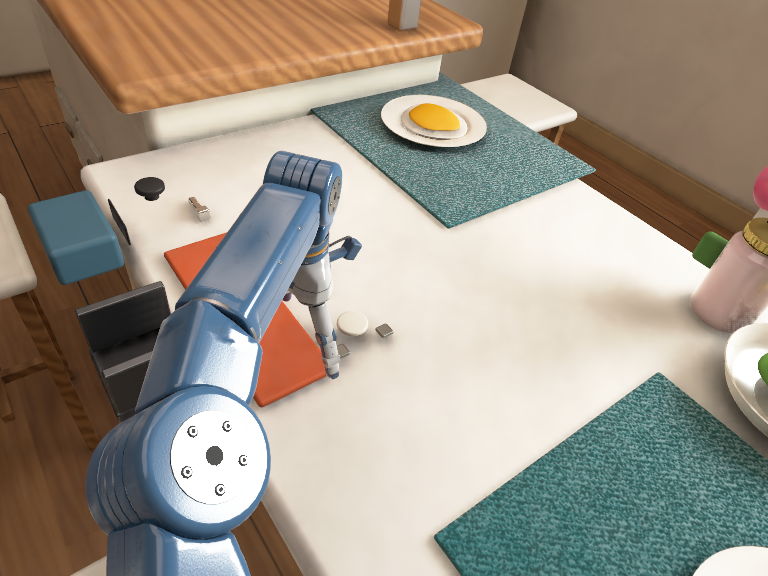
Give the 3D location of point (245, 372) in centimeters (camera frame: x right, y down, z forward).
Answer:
(-10.4, 6.3, 41.4)

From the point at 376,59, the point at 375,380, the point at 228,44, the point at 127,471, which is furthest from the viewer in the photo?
the point at 376,59

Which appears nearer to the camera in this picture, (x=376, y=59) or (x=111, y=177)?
(x=111, y=177)

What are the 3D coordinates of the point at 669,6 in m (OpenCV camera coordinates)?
(1.271, -1.253, 2.463)

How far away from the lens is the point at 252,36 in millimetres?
1235

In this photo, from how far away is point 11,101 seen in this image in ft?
8.994

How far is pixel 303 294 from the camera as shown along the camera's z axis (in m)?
0.655

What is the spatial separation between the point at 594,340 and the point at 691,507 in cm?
28.4

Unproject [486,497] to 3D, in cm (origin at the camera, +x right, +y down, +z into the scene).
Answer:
(12.7, 25.9, 68.4)

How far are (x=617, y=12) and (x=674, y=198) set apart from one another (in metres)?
0.938

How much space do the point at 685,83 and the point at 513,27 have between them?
2.899 feet

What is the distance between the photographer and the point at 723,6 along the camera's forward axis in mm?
2294

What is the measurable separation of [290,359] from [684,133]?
251.8cm

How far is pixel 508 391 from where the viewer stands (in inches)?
32.00

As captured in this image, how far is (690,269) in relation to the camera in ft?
3.501

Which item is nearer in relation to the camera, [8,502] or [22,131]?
[8,502]

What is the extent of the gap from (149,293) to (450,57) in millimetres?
2369

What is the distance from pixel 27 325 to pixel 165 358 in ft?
3.068

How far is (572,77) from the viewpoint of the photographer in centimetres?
298.2

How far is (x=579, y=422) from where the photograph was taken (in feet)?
2.580

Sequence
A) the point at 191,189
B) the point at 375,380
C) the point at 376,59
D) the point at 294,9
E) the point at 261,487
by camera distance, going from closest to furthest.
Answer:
the point at 261,487, the point at 375,380, the point at 191,189, the point at 376,59, the point at 294,9

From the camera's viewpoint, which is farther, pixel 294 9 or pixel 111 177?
pixel 294 9

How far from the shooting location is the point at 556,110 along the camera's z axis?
5.965ft
